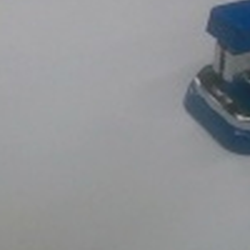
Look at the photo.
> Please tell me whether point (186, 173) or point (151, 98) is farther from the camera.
That would be point (151, 98).
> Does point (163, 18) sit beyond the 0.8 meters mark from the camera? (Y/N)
N.
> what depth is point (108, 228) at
It's roughly 0.217 meters from the lens.
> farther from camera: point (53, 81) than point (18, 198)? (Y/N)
Y.
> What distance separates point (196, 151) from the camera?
I'd say 0.251 meters.
